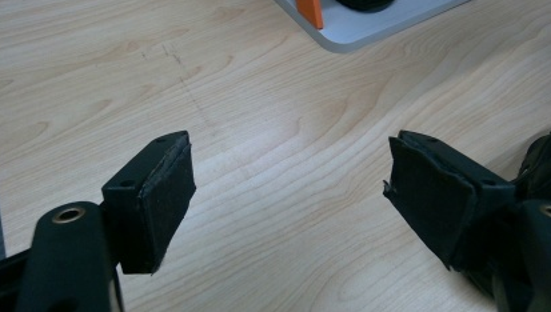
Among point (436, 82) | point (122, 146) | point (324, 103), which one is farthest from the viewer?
point (436, 82)

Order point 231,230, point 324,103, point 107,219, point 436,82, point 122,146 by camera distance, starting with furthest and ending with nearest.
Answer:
point 436,82, point 324,103, point 122,146, point 231,230, point 107,219

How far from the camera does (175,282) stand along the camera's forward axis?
0.178 meters

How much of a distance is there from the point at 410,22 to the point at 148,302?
358 millimetres

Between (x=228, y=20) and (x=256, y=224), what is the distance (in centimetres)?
22.6

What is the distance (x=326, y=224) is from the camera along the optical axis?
20.3cm

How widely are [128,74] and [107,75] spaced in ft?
0.062

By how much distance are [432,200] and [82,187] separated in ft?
0.726

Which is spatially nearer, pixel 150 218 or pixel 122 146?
pixel 150 218

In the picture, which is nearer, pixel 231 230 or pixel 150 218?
pixel 150 218

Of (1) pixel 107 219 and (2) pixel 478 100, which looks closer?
(1) pixel 107 219

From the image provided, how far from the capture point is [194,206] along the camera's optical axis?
204 millimetres

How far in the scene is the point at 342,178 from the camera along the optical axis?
0.222 m

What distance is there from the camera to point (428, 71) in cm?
29.0

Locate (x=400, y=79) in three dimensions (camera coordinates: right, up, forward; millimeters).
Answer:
(122, 74, 281)

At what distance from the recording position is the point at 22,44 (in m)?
0.274

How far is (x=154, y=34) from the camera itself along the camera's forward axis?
0.293 m

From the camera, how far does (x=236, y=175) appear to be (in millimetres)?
218

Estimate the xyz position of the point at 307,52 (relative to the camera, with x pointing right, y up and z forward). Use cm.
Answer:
(3.2, 10.4, 29.2)

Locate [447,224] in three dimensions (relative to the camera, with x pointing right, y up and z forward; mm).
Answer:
(48, -19, 80)

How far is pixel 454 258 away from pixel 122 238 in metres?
0.089

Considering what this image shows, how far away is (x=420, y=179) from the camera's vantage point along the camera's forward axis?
0.297 ft

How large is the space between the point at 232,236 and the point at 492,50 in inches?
13.23
